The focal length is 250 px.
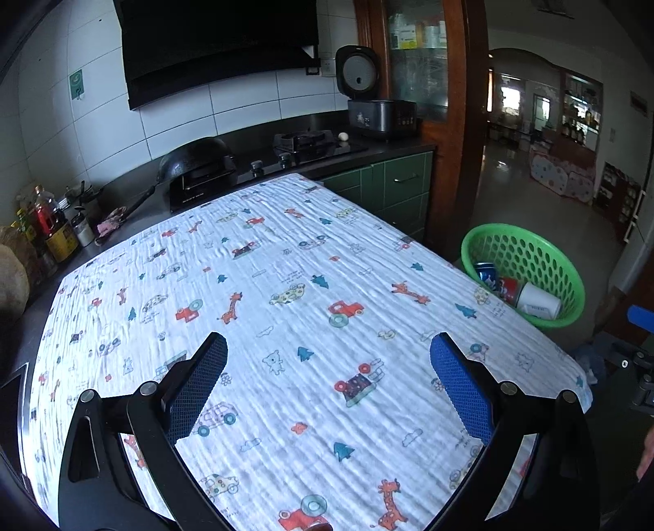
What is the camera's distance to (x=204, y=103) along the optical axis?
2.752 feet

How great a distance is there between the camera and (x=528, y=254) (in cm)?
42.5

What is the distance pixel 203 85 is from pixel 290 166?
611 mm

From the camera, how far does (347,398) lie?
0.21 metres

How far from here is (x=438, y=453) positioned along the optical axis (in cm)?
15.3

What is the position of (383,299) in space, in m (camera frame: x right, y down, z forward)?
(0.066, 0.043, 0.300)

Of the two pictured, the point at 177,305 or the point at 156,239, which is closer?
the point at 177,305

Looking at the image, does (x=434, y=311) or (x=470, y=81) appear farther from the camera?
(x=470, y=81)

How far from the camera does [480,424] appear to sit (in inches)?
2.30

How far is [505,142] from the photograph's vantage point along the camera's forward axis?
423.0 centimetres

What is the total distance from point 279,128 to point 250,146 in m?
0.17

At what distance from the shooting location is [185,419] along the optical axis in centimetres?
6.3

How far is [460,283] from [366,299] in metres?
0.13

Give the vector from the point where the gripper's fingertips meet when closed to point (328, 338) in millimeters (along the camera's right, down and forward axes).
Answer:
(-1, 45, 131)

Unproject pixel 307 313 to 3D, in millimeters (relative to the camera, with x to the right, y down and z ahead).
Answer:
(-25, 58, 290)

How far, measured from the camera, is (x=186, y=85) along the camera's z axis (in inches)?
27.89

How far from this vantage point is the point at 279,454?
16.7cm

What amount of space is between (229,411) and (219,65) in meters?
1.16

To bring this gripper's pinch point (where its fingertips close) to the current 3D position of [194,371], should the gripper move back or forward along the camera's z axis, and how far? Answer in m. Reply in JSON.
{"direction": "back", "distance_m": 0.054}

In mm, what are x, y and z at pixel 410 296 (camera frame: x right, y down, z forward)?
(100, 40, 299)

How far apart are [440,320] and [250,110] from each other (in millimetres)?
1167

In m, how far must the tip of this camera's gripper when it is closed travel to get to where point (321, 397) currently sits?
0.12

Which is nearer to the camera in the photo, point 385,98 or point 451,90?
point 451,90

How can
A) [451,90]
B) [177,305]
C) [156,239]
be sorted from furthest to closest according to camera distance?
[451,90], [156,239], [177,305]

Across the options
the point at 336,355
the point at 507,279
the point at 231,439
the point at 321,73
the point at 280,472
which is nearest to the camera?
the point at 280,472

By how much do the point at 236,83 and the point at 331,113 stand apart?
21.42 inches

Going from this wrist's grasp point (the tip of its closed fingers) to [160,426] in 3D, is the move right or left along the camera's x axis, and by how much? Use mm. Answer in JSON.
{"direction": "left", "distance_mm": 47}
